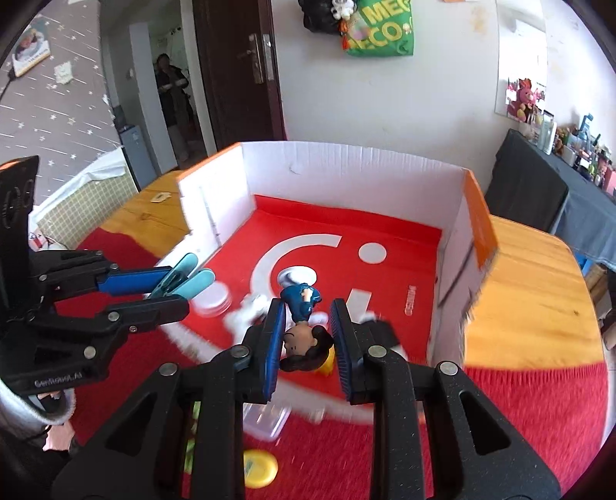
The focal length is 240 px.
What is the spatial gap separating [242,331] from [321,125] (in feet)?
3.63

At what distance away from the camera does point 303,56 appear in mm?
833

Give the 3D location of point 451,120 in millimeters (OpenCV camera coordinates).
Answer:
(630, -551, 786)

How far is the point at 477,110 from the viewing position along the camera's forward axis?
0.69 meters

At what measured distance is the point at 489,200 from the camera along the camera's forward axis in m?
0.88

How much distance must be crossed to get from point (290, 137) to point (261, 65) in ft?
1.52

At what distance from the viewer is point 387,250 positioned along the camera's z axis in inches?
8.98

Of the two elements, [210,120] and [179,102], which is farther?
[179,102]

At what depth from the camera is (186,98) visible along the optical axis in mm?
1984

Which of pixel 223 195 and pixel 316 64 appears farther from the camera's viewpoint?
pixel 316 64

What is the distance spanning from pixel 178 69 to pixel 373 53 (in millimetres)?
2261

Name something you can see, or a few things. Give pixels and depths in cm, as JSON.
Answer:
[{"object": "toy figurine", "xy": [302, 323], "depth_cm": 9.5}]

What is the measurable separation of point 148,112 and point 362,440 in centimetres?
256.8

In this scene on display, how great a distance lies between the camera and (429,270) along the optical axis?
202 millimetres

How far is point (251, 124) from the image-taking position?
972 millimetres

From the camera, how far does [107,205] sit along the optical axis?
30.31 inches

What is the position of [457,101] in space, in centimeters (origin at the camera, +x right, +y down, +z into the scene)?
(64.2, -61.9, 71.5)
